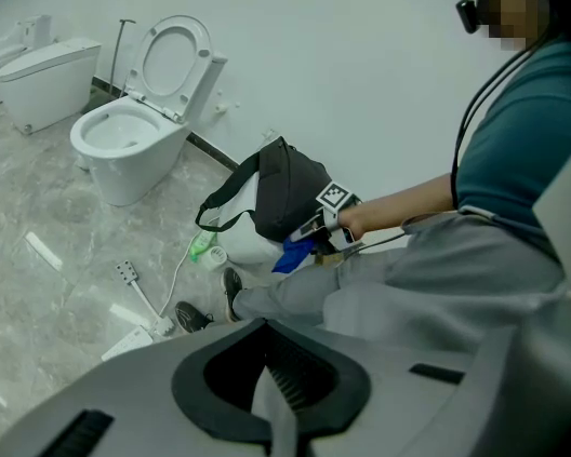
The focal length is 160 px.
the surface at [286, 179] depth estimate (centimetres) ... 47.7
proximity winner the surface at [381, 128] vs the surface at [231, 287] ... surface at [231, 287]
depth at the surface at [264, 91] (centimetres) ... 83.5
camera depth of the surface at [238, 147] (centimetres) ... 111.2
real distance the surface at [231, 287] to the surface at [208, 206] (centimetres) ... 43.0
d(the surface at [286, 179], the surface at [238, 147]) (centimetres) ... 85.3
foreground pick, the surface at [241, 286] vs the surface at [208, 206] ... surface at [208, 206]
